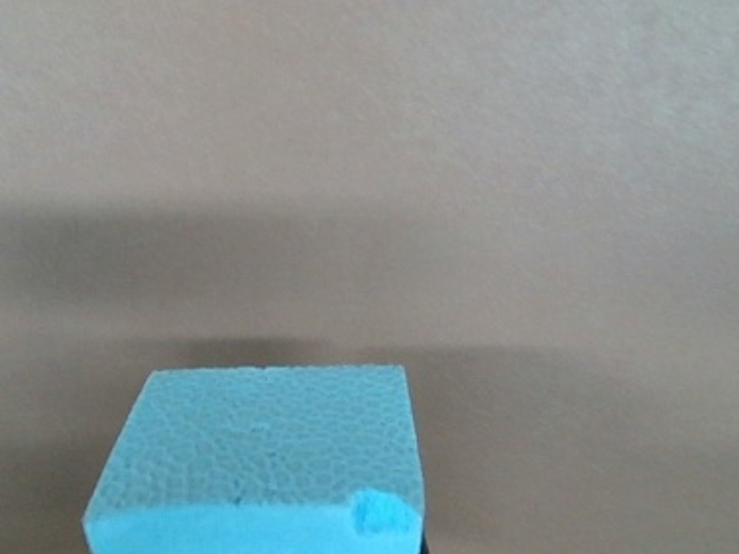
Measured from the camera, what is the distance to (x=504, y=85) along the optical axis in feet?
0.746

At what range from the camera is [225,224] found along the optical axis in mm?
236

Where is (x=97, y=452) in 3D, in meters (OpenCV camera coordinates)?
(-0.092, 0.059, 0.250)

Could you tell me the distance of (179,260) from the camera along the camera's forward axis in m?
0.238

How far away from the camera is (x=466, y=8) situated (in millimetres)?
224

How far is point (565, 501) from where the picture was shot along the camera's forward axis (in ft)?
0.817

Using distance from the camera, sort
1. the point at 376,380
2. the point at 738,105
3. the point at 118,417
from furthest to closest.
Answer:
the point at 118,417
the point at 738,105
the point at 376,380

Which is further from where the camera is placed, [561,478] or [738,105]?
[561,478]

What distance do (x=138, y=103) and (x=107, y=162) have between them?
0.021 metres

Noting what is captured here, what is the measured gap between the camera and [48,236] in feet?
0.779

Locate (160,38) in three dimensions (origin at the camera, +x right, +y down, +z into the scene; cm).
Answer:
(-6.4, -7.3, 22.7)

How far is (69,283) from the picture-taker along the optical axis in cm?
24.0

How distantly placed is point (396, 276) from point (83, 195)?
0.102 m

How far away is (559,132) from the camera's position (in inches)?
9.04

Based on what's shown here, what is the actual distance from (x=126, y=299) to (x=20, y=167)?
0.053 meters

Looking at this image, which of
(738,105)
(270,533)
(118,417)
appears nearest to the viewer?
(270,533)

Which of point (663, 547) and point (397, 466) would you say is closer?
point (397, 466)

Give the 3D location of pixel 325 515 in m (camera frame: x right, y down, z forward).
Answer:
(-0.007, 0.037, 0.119)

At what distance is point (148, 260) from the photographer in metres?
0.238

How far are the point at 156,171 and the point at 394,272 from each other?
8.0 cm

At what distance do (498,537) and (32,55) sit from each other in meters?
0.214

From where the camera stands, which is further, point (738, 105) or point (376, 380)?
point (738, 105)

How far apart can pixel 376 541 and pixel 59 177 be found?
168mm
